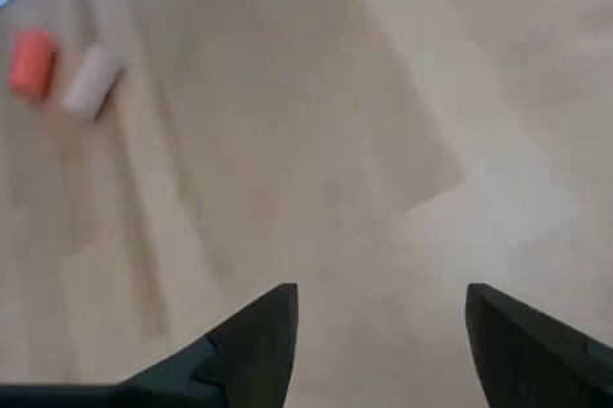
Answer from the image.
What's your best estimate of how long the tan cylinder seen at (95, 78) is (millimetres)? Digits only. 61
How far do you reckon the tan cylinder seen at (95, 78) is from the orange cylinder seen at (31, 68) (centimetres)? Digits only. 8.8
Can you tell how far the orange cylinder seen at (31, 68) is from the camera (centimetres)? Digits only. 39.8
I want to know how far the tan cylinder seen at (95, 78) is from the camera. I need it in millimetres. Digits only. 367
